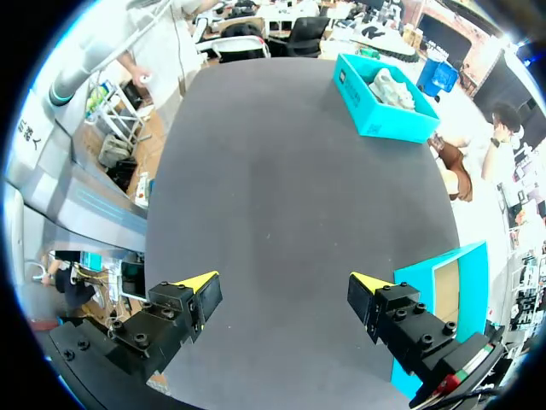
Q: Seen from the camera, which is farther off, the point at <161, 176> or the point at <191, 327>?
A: the point at <161, 176>
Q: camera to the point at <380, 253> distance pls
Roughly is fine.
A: about 0.39 m
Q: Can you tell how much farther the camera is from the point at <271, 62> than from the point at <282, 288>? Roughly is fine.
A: about 0.29 m
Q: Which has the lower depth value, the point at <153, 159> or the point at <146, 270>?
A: the point at <146, 270>
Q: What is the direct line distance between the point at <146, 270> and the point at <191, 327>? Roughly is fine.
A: about 0.45 m
